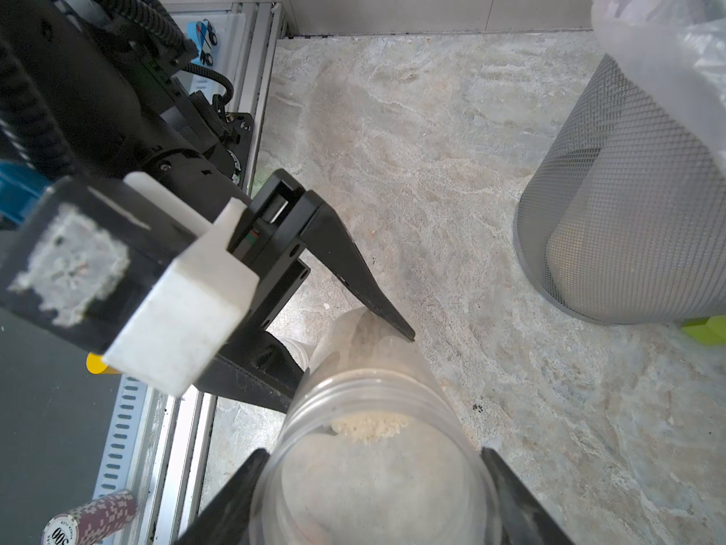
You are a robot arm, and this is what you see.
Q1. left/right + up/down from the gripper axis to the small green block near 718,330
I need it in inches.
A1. Right: 14.9 inches, down: 3.8 inches.

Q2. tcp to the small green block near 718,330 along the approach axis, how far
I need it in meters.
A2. ~0.218 meters.

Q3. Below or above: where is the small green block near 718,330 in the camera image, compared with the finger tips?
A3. Above.

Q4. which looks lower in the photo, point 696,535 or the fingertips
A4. Point 696,535.

